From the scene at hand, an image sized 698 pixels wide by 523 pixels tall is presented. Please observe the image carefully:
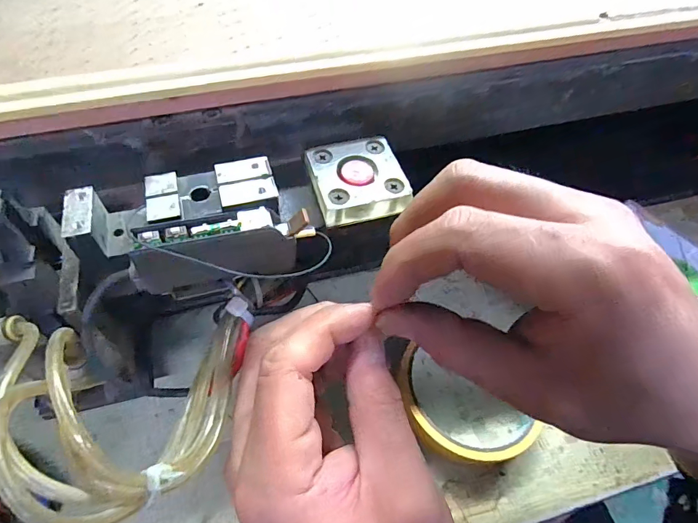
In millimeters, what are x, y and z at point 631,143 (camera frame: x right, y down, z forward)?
(261, -111, 405)

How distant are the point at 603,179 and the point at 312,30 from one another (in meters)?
0.353

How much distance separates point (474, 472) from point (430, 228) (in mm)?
183

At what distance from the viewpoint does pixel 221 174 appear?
0.541ft

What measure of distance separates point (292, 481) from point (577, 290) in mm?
107

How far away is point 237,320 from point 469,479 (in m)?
0.177

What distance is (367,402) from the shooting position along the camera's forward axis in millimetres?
161

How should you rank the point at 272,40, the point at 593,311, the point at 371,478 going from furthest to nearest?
the point at 272,40 > the point at 371,478 > the point at 593,311

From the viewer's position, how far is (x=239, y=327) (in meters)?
0.177

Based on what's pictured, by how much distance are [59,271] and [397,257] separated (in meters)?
0.137

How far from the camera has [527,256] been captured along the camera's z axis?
0.434ft

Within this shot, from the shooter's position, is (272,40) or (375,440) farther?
(272,40)

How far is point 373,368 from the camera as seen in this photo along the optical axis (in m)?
0.168

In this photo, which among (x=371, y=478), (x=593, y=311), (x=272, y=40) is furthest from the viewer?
(x=272, y=40)

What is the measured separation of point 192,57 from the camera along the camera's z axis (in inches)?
7.04

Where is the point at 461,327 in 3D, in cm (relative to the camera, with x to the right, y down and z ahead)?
(4.4, 2.6, 16.7)

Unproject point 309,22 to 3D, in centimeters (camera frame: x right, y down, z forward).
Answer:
(-2.0, -11.9, 20.4)

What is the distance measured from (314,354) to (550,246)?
0.288 feet

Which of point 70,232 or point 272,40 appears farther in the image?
point 272,40

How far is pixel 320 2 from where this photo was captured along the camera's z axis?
220 millimetres

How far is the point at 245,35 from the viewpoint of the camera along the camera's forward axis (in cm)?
19.2

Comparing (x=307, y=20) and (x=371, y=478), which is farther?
(x=307, y=20)

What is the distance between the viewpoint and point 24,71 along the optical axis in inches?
6.47
